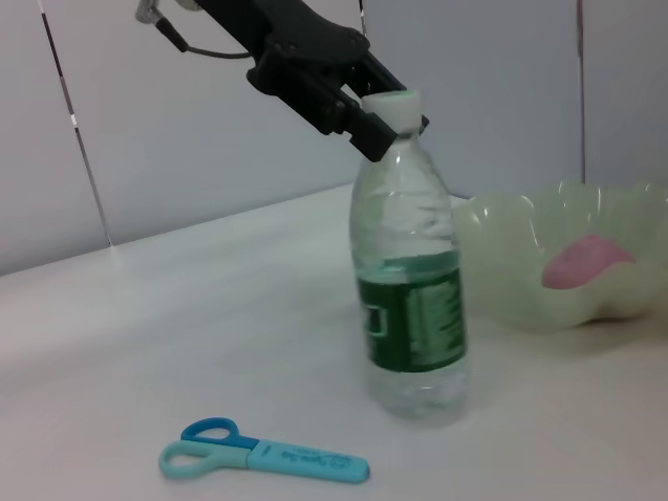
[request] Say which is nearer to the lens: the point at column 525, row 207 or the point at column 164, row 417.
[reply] The point at column 164, row 417.
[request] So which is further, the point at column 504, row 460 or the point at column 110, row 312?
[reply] The point at column 110, row 312.
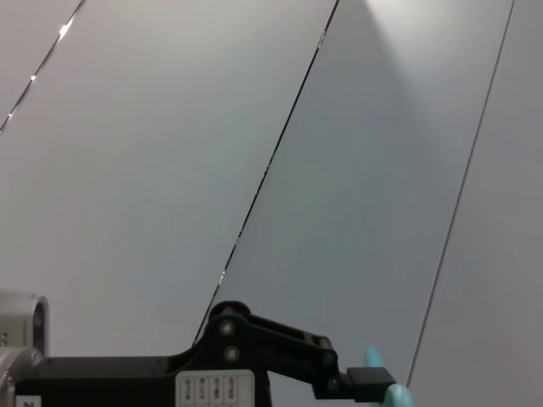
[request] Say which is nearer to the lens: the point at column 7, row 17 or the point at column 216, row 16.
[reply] The point at column 7, row 17.
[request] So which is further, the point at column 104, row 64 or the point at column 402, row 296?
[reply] The point at column 104, row 64.
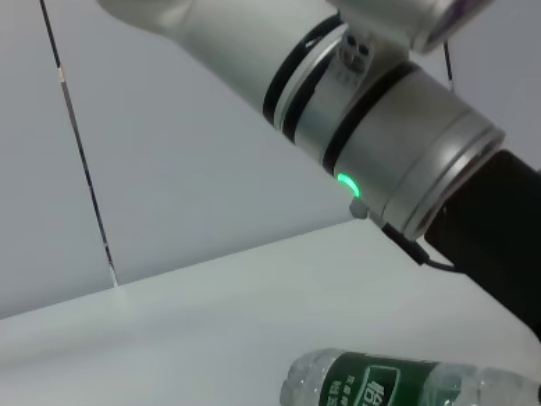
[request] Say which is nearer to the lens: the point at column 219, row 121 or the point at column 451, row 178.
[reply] The point at column 451, row 178.
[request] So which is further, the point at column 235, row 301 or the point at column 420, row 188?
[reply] The point at column 235, row 301.
